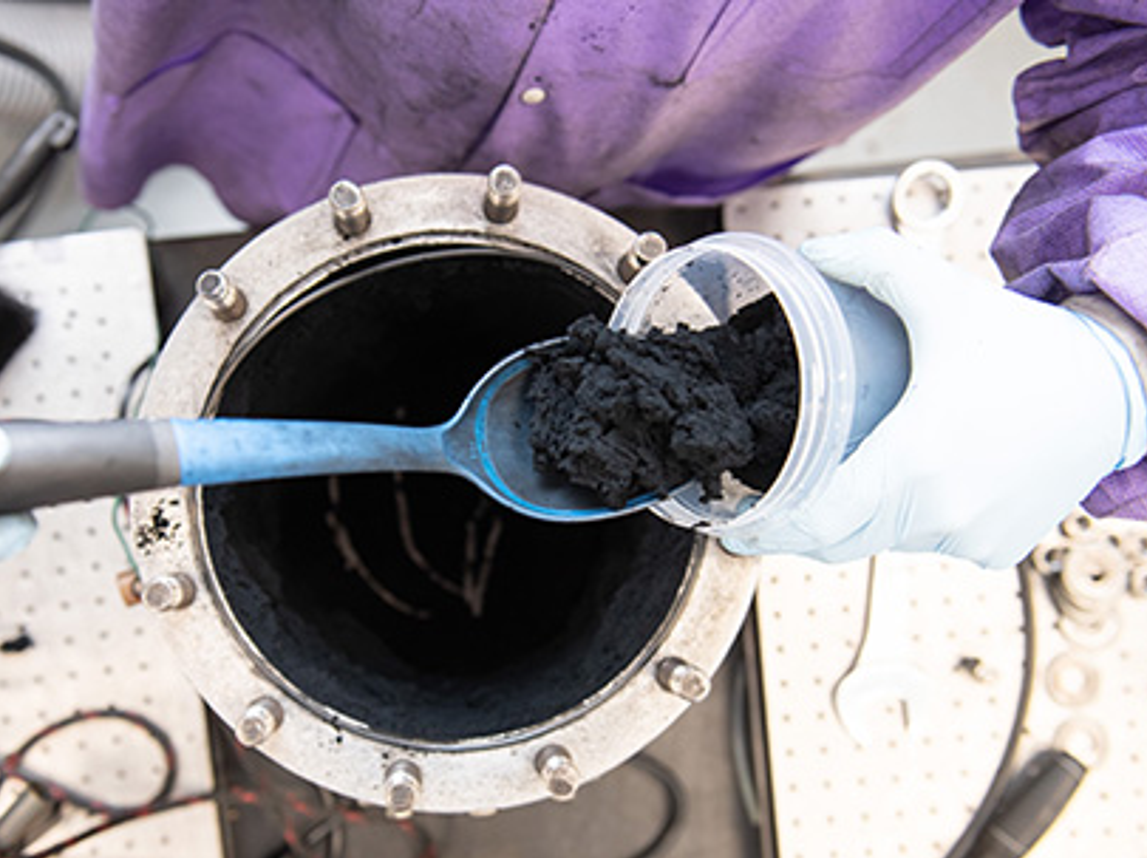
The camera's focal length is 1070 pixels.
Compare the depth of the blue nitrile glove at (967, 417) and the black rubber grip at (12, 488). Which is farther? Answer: Probably the blue nitrile glove.
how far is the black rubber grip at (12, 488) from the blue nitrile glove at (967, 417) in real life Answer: Close to 30.3cm.
